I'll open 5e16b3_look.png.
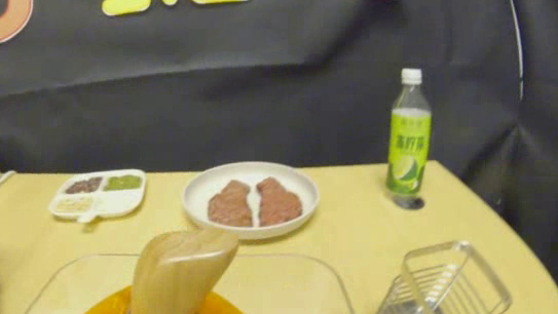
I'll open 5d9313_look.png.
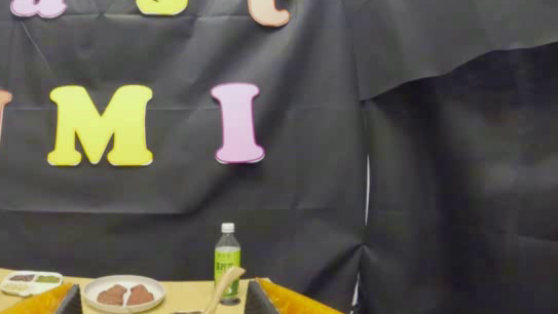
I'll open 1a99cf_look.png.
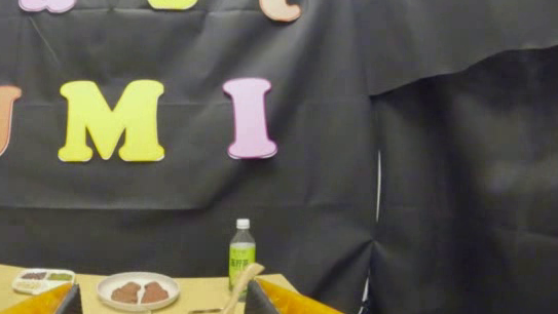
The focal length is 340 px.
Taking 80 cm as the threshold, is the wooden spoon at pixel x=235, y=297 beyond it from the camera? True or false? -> false
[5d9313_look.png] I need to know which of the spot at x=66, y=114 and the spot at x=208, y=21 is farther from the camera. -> The more distant is the spot at x=208, y=21.
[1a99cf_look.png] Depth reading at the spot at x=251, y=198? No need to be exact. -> I'd say 111 cm.
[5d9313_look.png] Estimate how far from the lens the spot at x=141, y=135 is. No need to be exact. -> Looks like 103 cm.
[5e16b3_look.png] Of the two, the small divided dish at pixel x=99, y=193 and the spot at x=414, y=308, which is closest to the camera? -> The spot at x=414, y=308 is in front.
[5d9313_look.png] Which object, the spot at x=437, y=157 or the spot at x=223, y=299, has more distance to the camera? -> The spot at x=437, y=157 sits farther back.
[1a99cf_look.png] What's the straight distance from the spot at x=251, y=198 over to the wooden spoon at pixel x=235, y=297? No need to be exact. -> I get 61 cm.
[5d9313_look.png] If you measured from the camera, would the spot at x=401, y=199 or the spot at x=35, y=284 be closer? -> The spot at x=35, y=284 is closer to the camera.
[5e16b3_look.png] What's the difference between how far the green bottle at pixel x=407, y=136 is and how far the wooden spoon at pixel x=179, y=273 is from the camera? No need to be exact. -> Roughly 40 cm farther from the camera.
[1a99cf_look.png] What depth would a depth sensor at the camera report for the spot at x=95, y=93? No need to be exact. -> The camera is 96 cm from the spot at x=95, y=93.
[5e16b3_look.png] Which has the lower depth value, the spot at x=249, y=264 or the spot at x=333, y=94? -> The closer one is the spot at x=249, y=264.
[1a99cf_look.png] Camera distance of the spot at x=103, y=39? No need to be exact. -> About 96 cm from the camera.
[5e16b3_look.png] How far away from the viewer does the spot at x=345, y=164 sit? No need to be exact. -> Roughly 86 cm.
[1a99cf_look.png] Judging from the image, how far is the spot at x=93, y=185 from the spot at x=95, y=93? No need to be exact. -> My estimate is 36 cm.
